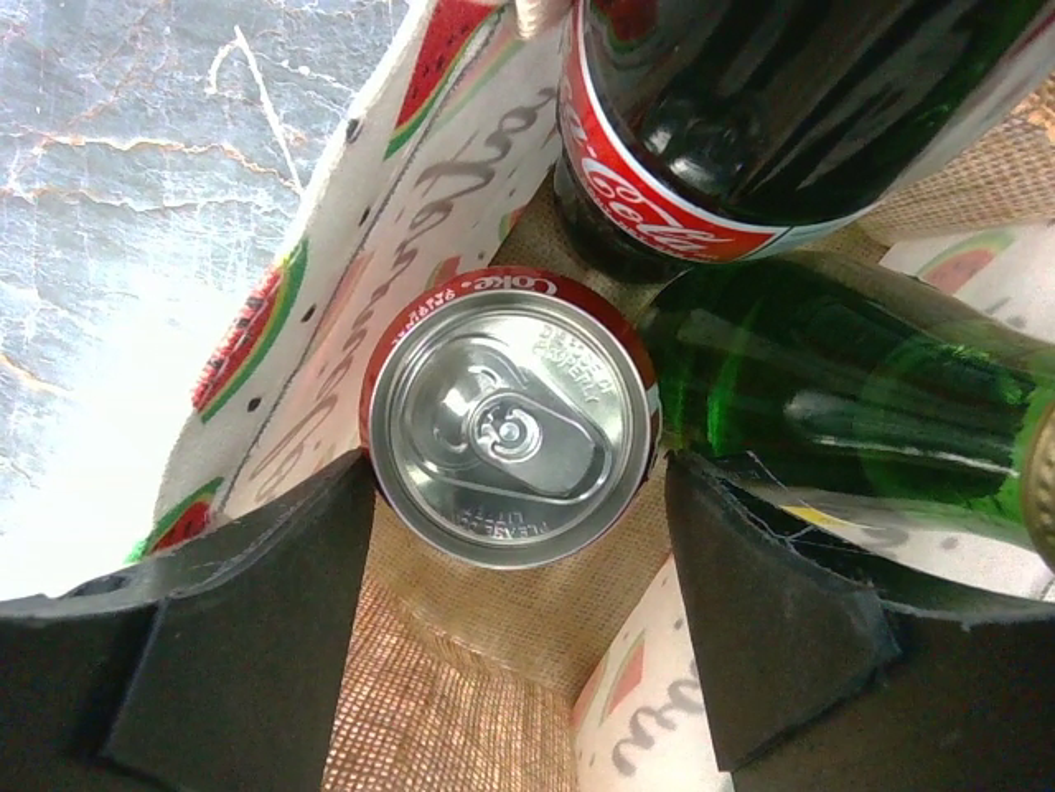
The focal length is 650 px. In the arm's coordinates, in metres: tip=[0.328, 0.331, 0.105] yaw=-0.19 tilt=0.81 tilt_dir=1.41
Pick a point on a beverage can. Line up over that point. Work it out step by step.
Beverage can: pixel (511, 411)
Going straight down, the gripper lands at: (519, 470)
Offset right in the picture ≈ -0.001 m
Offset up in the picture ≈ 0.016 m
Picture right, in the arm's axes = (cos(yaw), sin(yaw)) = (cos(-0.19), sin(-0.19)) = (0.982, -0.189)
Picture up, in the arm's axes = (-sin(yaw), cos(yaw)) = (0.189, 0.982)
Move = offset right * picture right + offset up * picture up = -0.001 * (0.982, -0.189) + 0.016 * (0.189, 0.982) = (0.002, 0.016) m
Target = tip + move = (0.328, 0.331) + (0.002, 0.016) = (0.330, 0.347) m
Length of the move = sqrt(0.002^2 + 0.016^2) = 0.016 m
Lined up already (within 0.02 m)? 0.016 < 0.02, so yes
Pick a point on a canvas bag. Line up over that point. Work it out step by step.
Canvas bag: pixel (470, 660)
Going straight down, the gripper lands at: (519, 470)
Offset right in the picture ≈ -0.020 m
Offset up in the picture ≈ -0.085 m
Picture right, in the arm's axes = (cos(yaw), sin(yaw)) = (cos(-0.19), sin(-0.19)) = (0.982, -0.189)
Picture up, in the arm's axes = (-sin(yaw), cos(yaw)) = (0.189, 0.982)
Move = offset right * picture right + offset up * picture up = -0.020 * (0.982, -0.189) + (-0.085) * (0.189, 0.982) = (-0.036, -0.080) m
Target = tip + move = (0.328, 0.331) + (-0.036, -0.080) = (0.292, 0.251) m
Length of the move = sqrt((-0.036)^2 + (-0.080)^2) = 0.088 m
Lined up already (within 0.02 m)? 0.088 >= 0.02, so no
